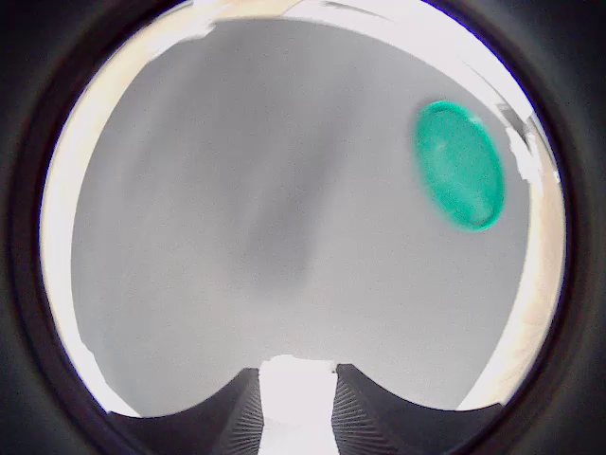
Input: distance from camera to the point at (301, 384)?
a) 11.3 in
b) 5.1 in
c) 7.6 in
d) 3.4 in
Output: b
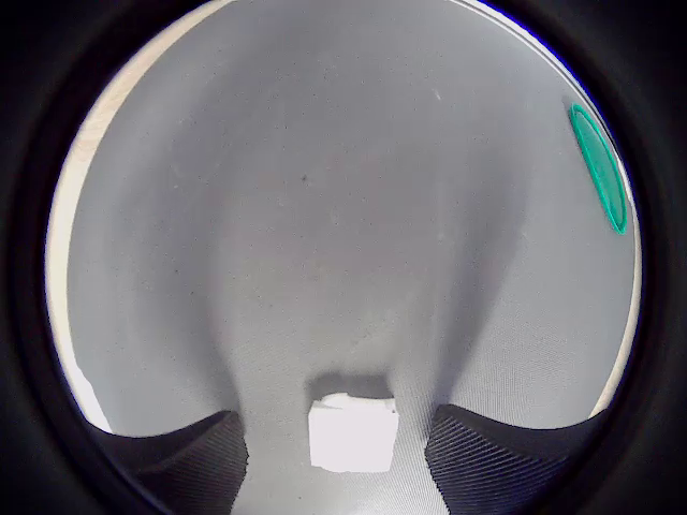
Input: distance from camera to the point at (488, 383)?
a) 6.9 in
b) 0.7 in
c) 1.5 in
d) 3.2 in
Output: d
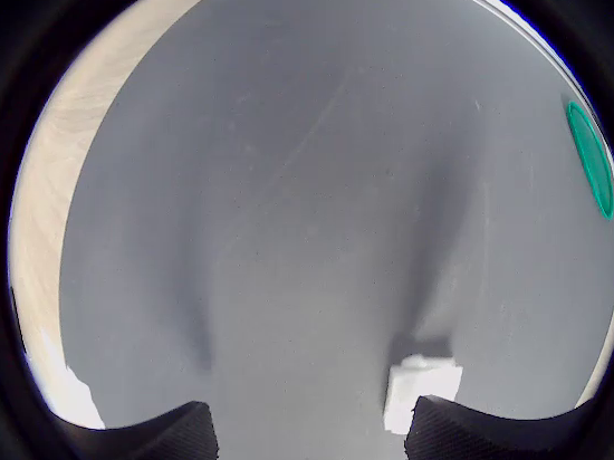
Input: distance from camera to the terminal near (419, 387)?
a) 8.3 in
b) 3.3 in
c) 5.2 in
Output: b
